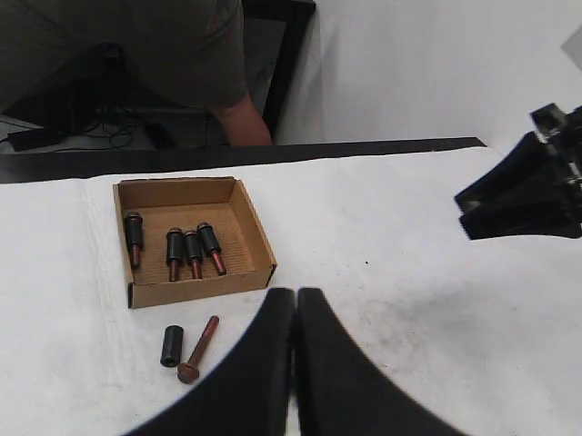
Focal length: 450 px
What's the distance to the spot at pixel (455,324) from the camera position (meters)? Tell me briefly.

About 0.541 metres from the camera.

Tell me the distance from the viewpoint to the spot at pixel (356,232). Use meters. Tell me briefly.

Maybe 0.626 metres.

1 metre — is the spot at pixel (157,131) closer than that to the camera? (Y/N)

N.

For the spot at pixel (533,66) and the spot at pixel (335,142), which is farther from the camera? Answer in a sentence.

The spot at pixel (335,142) sits farther back.

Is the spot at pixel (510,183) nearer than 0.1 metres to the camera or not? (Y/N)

N.

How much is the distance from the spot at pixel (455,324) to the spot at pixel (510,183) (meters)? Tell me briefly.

Straight line: 0.275 metres.

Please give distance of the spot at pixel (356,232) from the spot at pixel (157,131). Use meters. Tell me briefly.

Approximately 1.530 metres.

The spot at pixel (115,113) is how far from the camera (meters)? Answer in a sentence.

The camera is 1.935 metres from the spot at pixel (115,113).

